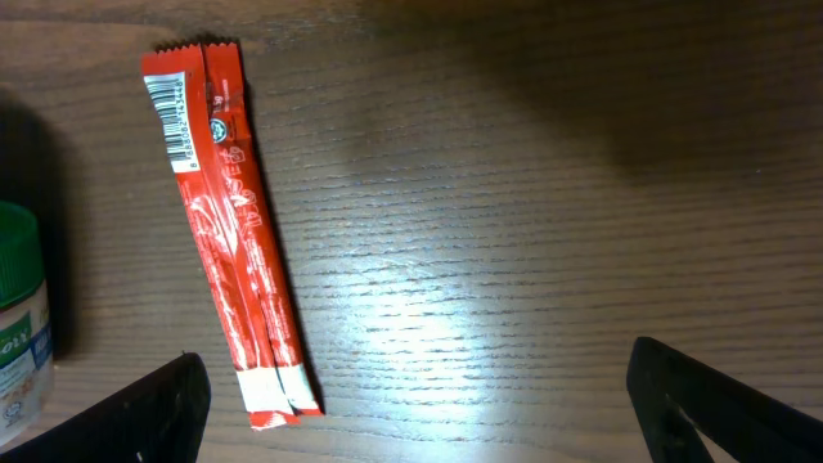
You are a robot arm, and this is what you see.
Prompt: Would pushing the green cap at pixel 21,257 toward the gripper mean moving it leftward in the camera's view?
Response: no

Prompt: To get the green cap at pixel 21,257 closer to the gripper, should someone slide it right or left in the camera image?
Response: right

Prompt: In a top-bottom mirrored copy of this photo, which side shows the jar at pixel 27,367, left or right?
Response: left

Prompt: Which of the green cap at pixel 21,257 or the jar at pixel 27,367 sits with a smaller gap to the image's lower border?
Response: the jar

